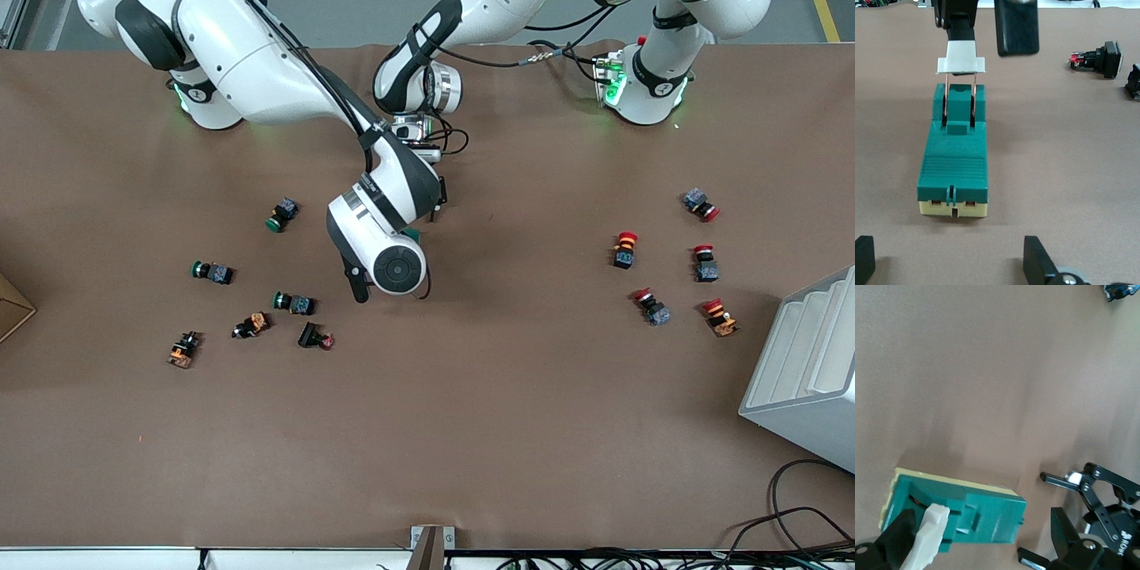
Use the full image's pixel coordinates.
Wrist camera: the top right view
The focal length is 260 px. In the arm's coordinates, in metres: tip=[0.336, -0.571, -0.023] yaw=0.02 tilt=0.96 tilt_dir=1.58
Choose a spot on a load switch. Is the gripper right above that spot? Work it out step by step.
Load switch: at (952, 166)
Going straight down, the gripper lands at: (947, 250)
Error right in the image ≈ 0.003 m
Error up in the image ≈ 0.036 m
Image right, in the arm's axes = (cos(yaw), sin(yaw)) = (cos(0.02), sin(0.02)) = (1.000, 0.020)
Image up, in the arm's axes = (-sin(yaw), cos(yaw)) = (-0.020, 1.000)
Move = error right × image right + error up × image up = 0.003 × (1.000, 0.020) + 0.036 × (-0.020, 1.000) = (0.002, 0.036) m
New position = tip + move = (0.336, -0.571) + (0.002, 0.036) = (0.338, -0.535) m
Length of the move = √(0.002² + 0.036²) = 0.036 m
Lined up (within 0.02 m)? 0.036 ≥ 0.02, so no
